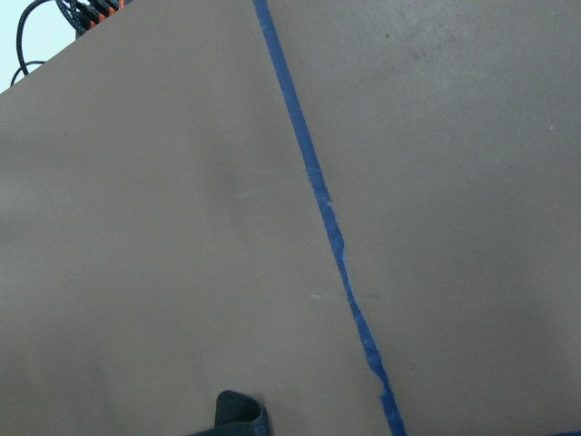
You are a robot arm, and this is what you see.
In camera coordinates, the surface at (555, 281) has a depth of two hundred forty-one millimetres.
The estimated depth of the surface at (161, 14) from the camera is three hundred fifty-one millimetres.
From where the picture was taken, the surface at (116, 277) is about three hundred sixty-three millimetres away.
Seen from the camera, the surface at (517, 332) lies at a depth of two hundred forty-seven millimetres.
The range from the camera to the surface at (5, 353) is four hundred fourteen millimetres.
The surface at (63, 22) lies at roughly four hundred thirty-two millimetres from the camera.
